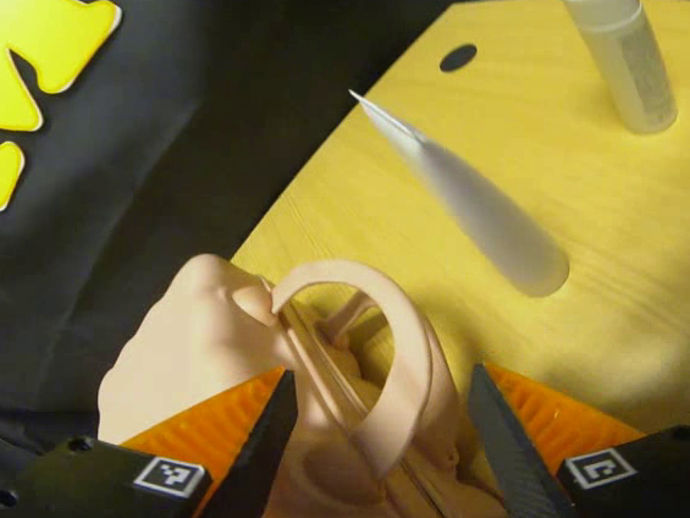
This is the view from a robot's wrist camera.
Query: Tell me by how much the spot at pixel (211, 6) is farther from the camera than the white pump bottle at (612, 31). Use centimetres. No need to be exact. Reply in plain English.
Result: Looks like 21 cm.
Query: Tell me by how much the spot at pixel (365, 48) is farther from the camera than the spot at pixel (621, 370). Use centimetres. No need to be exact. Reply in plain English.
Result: Looks like 28 cm.
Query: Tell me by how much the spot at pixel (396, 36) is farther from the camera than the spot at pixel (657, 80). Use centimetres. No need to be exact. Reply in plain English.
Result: Looks like 30 cm.
